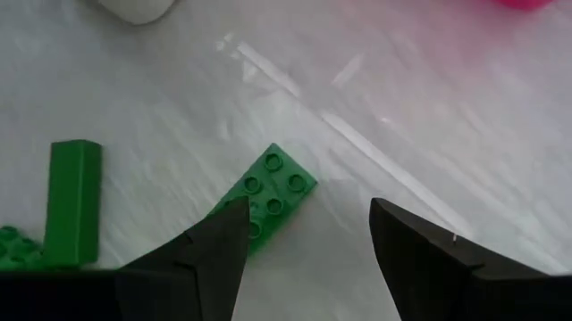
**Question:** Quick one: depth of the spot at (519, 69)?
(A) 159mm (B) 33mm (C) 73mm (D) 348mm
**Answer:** (A)

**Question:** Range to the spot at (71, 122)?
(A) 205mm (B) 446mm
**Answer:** (A)

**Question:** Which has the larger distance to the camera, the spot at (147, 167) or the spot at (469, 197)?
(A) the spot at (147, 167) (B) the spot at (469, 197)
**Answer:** (A)

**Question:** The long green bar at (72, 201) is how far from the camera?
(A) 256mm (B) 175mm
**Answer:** (B)

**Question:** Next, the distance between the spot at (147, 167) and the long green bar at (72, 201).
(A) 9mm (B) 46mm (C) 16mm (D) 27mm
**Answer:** (B)

